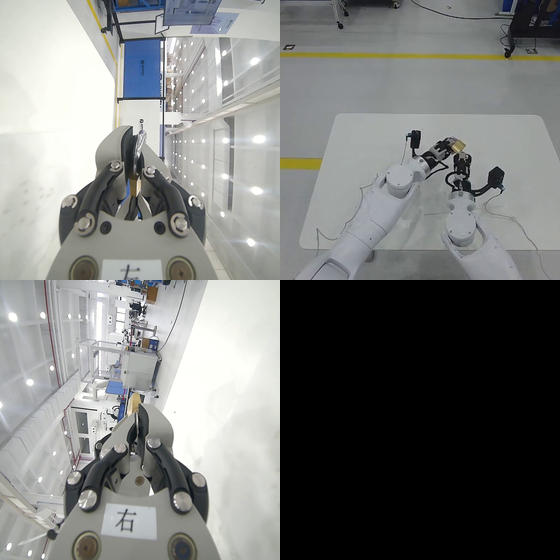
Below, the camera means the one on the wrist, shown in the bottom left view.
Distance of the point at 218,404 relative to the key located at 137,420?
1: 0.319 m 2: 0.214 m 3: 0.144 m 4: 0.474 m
2
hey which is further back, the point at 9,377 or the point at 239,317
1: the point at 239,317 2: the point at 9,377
2
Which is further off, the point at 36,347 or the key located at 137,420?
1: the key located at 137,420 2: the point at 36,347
2
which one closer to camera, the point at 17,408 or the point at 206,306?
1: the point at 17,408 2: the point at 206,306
2
